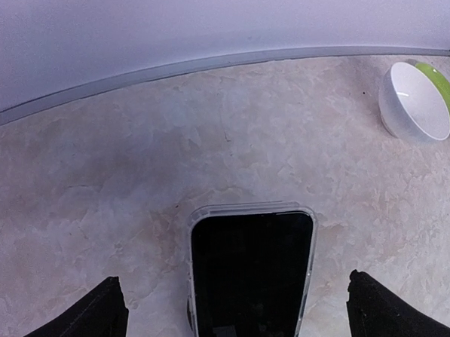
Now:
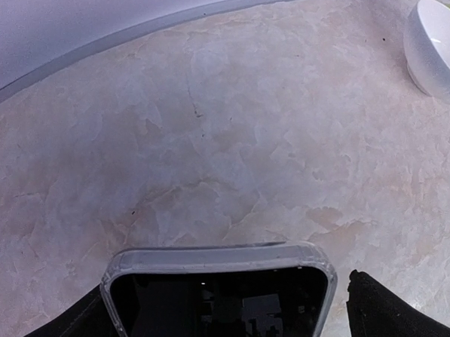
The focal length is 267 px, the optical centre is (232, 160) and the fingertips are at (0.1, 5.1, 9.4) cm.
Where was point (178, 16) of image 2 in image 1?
[210, 61]
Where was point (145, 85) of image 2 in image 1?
[188, 113]
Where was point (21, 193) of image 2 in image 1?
[75, 184]
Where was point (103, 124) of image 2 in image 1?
[154, 138]
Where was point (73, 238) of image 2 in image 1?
[123, 224]
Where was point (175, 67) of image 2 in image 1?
[210, 102]
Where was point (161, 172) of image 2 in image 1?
[200, 178]
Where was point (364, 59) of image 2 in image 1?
[347, 108]
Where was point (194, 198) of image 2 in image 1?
[223, 199]
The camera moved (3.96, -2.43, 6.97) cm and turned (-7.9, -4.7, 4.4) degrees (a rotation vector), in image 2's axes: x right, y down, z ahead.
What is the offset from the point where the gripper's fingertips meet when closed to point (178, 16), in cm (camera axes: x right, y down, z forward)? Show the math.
Same point in image 1: (210, 61)
Lens distortion: too large to triangulate
Estimated depth ≈ 23.2 cm
Right of the camera ≈ -5.4 cm
Down from the camera ≈ -14.2 cm
Offset = (right, down, depth) − fingertips = (-5.4, -14.2, 23.2) − (0.1, 5.1, 9.4) = (-5.5, -19.3, 13.8) cm
Between the fingers? no
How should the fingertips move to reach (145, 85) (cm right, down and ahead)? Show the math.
Same point in image 1: (188, 113)
Lens distortion: too large to triangulate
Estimated depth ≈ 19.8 cm
Right of the camera ≈ -6.9 cm
Down from the camera ≈ -6.0 cm
Offset = (right, down, depth) − fingertips = (-6.9, -6.0, 19.8) − (0.1, 5.1, 9.4) = (-7.0, -11.1, 10.4) cm
Between the fingers? no
